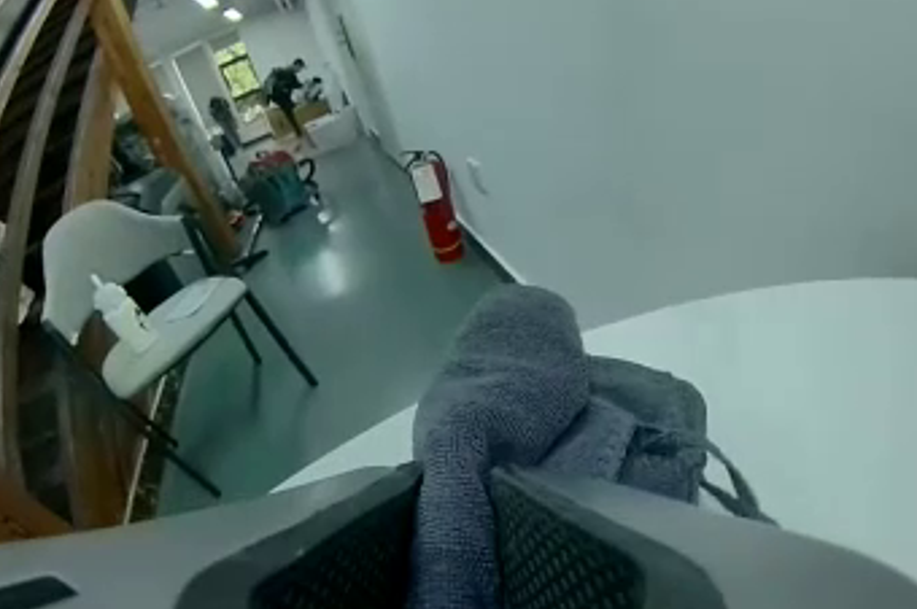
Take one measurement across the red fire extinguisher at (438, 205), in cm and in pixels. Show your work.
Actual size: about 46.1 cm
Edge pixels: (420, 152), (456, 259)
Size in pixels = sqrt((456 - 420)^2 + (259 - 152)^2) = 113 px
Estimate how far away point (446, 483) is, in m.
0.102
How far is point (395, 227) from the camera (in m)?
2.154
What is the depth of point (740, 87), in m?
0.326
